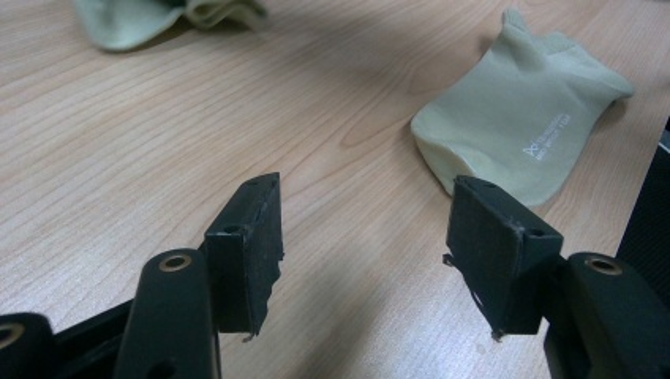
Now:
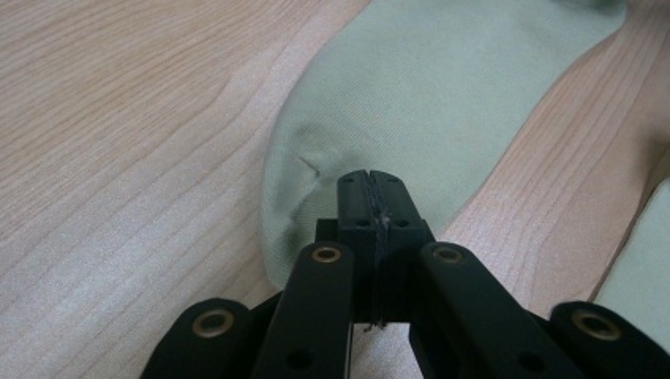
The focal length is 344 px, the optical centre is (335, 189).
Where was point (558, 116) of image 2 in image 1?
[431, 24]
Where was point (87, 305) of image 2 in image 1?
[158, 55]
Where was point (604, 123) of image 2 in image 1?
[459, 31]
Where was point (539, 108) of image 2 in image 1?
[420, 20]
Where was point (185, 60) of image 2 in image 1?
out of view
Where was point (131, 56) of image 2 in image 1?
out of view
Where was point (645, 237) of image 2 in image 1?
[479, 74]
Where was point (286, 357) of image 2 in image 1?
on the gripper
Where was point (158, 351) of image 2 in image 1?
on the gripper
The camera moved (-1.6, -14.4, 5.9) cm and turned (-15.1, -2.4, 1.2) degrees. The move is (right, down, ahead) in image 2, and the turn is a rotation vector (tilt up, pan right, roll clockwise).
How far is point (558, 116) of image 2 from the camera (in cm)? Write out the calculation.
Same point in image 1: (431, 24)
Lens distortion: small
Corrected for the turn = (431, 24) rotated by (15.1, 2.4, -1.2) degrees = (462, -114)
Disparity in y = -114 - 116 = -230 px
Pixels from centre = -114 - 189 = -303 px
Depth = (focal length * move down - pixels from centre * move ahead) / disparity = (344 * (-14.4) - (-303) * 5.9) / (-230) = (-4953.6 - (-1787.7)) / (-230) = -3165.9 / (-230) = 13.8 cm
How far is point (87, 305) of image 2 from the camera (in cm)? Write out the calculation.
Same point in image 1: (158, 55)
Lens distortion: small
Corrected for the turn = (158, 55) rotated by (15.1, 2.4, -1.2) degrees = (146, -55)
Disparity in y = -55 - 305 = -360 px
Pixels from centre = -55 - 189 = -244 px
Depth = (focal length * move down - pixels from centre * move ahead) / disparity = (344 * (-14.4) - (-244) * 5.9) / (-360) = (-4953.6 - (-1439.6)) / (-360) = -3514 / (-360) = 9.8 cm
